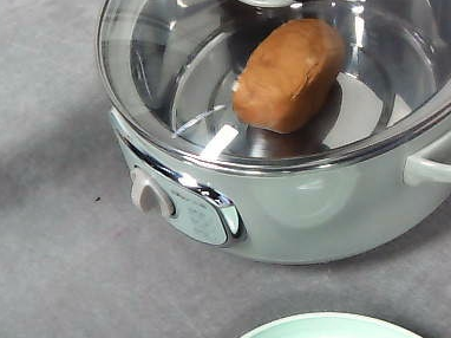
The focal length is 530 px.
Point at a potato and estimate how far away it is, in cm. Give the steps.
Position in the image: (289, 75)
Endpoints: (260, 127), (320, 20)
Size in pixels = √((320 − 260)² + (127 − 20)²) = 123 px
Actual size ≈ 8.5 cm
Depth = focal length × actual size / size in pixels = 530 × 8.5 / 123 = 36.6 cm
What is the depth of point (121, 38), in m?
0.360
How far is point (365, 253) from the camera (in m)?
0.384
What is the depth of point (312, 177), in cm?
27.5
